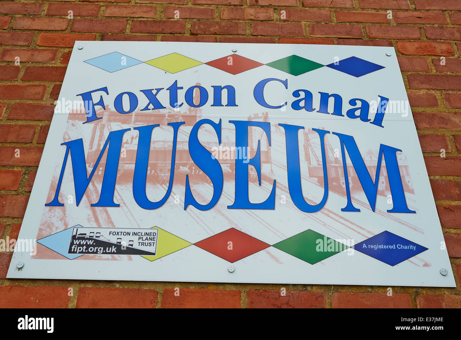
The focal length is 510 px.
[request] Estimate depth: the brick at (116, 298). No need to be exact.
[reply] 137 cm
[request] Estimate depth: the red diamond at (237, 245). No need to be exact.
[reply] 141 cm
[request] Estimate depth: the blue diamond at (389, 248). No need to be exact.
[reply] 141 cm
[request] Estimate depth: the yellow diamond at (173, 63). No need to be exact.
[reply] 170 cm
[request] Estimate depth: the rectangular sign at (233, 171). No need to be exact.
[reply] 152 cm
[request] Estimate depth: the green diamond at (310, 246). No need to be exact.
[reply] 141 cm
